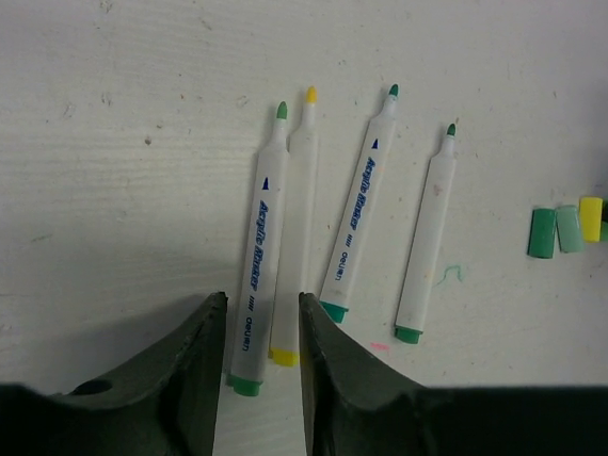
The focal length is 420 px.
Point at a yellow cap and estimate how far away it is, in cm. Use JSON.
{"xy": [589, 206], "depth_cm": 28.3}
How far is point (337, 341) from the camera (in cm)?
9.7
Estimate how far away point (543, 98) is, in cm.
26.3
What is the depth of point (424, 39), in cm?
20.9
